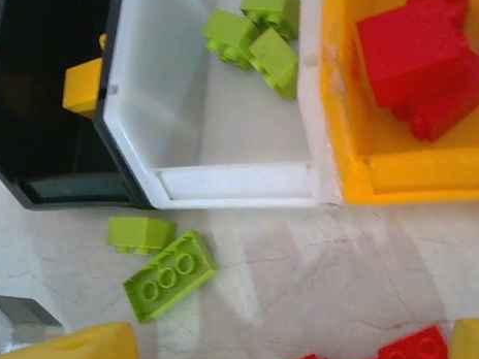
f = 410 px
**Question:** Suppose a toss meant for the lime green brick seen at x=270, y=2 hit the red lego seen at x=412, y=49 instead. Did it go wide to the left or right of the target, as seen by the camera?
**Answer:** right

**Question:** A person stands in front of the camera, facing it. Which of their hands, left or right, is nearer to the red lego seen at x=412, y=49?
**Answer:** left

